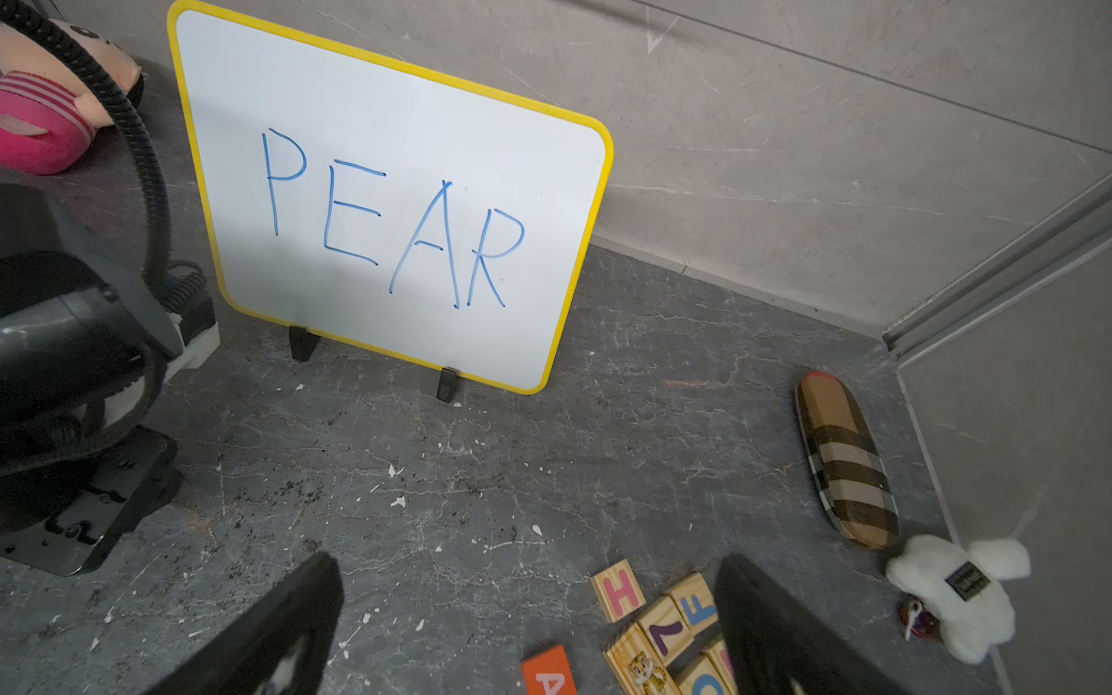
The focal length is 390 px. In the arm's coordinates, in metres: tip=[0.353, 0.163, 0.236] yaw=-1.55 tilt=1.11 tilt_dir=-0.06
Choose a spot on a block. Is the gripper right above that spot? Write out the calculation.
Block: at (549, 674)
Going straight down, the gripper lands at: (481, 625)
Offset right in the picture ~ 0.045 m
Offset up in the picture ~ -0.025 m
Picture right, in the arm's axes = (cos(yaw), sin(yaw)) = (cos(-1.55), sin(-1.55)) = (0.021, -1.000)
Picture up, in the arm's axes = (-sin(yaw), cos(yaw)) = (1.000, 0.021)
Move = offset right * picture right + offset up * picture up = 0.045 * (0.021, -1.000) + (-0.025) * (1.000, 0.021) = (-0.024, -0.046) m
Goal = tip + move = (0.353, 0.163) + (-0.024, -0.046) = (0.329, 0.117) m
Length of the move = sqrt((-0.024)**2 + (-0.046)**2) = 0.052 m
Lined up (within 0.02 m)? 0.052 >= 0.02, so no
